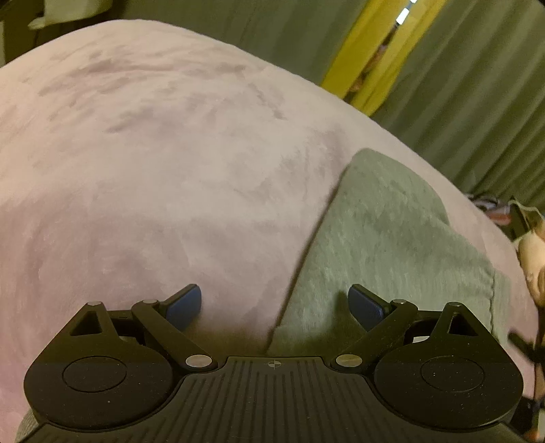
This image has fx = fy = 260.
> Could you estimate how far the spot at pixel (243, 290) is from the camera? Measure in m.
0.172 m.
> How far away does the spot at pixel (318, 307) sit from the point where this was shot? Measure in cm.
Around 15.7 cm.
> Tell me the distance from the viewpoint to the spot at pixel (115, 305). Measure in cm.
Roughly 12.9 cm.
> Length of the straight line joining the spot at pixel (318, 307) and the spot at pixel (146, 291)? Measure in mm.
Around 111 mm.
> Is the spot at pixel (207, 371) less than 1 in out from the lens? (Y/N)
N
